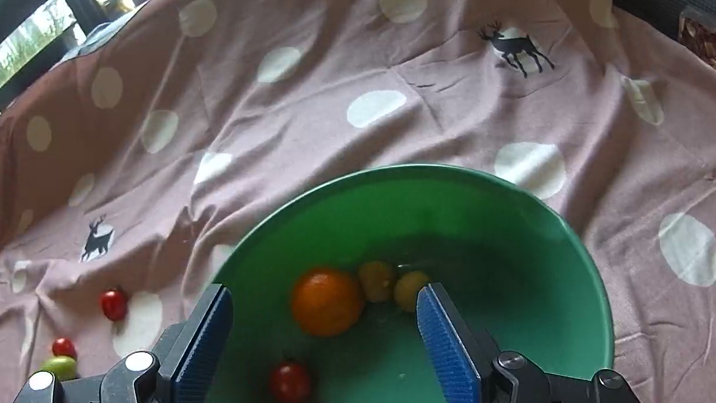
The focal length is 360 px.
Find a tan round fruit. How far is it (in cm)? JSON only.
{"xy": [410, 284], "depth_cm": 20.9}
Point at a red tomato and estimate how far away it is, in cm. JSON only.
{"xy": [292, 385], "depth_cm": 19.1}
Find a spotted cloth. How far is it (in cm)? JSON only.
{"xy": [308, 61], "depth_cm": 46.5}
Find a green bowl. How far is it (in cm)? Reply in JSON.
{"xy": [518, 274], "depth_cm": 18.7}
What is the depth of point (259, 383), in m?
0.20
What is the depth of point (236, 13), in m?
0.50
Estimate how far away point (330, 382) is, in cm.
20.4
